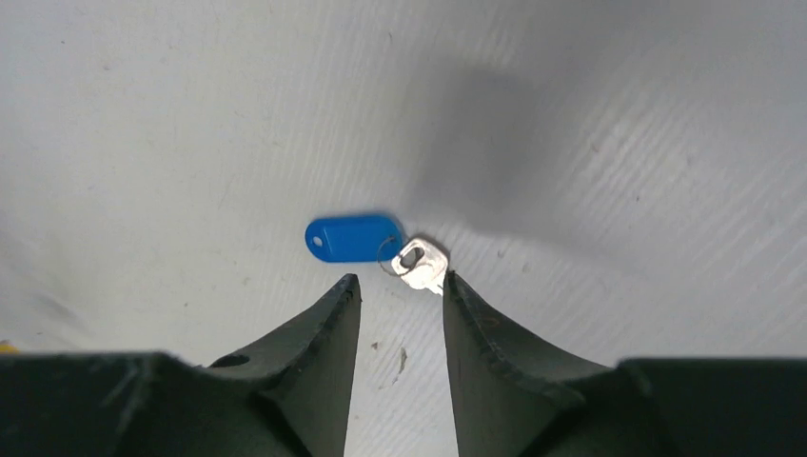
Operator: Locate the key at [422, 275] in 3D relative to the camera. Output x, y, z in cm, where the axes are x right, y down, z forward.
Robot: (0.8, 1.9, 18.4)
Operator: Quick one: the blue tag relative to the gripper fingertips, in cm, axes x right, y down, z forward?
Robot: (-2.2, -1.5, 3.6)
